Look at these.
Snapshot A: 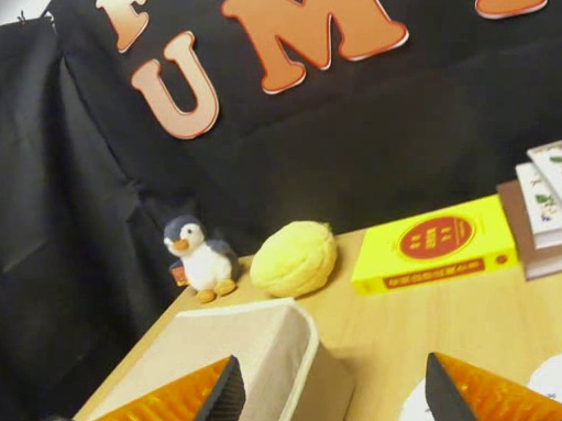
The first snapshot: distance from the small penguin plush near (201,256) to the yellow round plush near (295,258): 11.2 inches
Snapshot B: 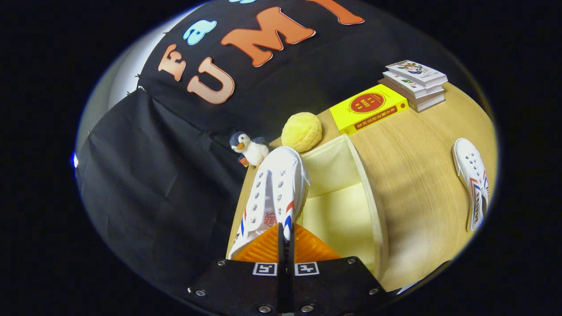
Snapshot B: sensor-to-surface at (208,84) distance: 26.5 inches
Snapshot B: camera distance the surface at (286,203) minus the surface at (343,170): -5.4 inches
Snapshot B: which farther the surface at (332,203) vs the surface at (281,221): the surface at (332,203)
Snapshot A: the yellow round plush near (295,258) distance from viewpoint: 23.9 inches
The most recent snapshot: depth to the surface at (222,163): 40.4 inches
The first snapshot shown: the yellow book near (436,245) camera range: 20.1 inches
